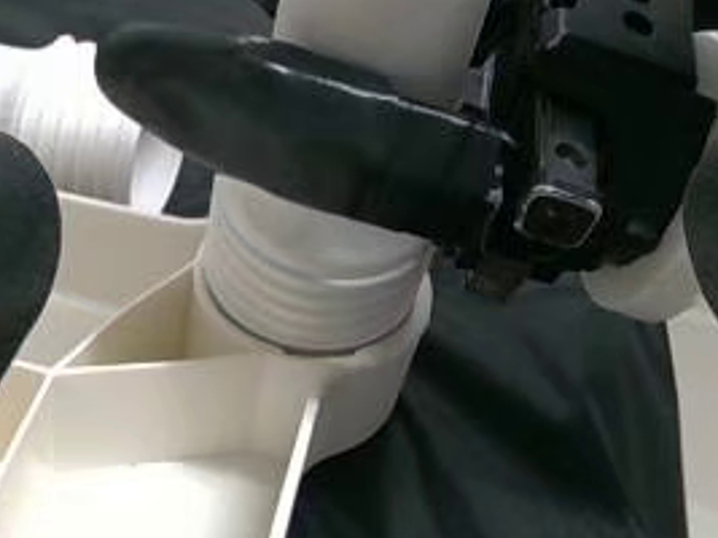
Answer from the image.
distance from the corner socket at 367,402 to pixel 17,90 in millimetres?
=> 127 mm.
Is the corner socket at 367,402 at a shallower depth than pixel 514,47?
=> No.
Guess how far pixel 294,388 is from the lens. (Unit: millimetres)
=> 240 mm.
